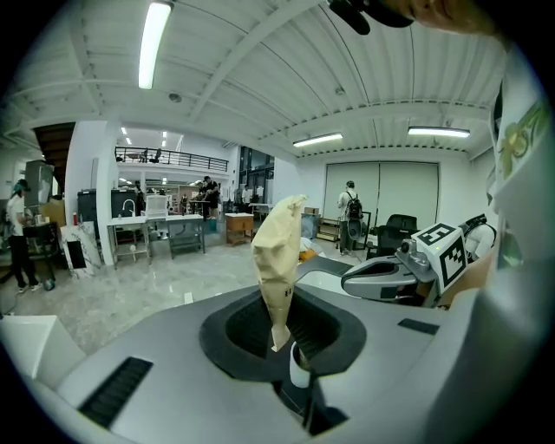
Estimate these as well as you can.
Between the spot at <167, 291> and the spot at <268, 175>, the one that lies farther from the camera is the spot at <268, 175>.
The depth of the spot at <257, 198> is 5.46 m.
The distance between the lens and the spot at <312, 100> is 1.79 m.
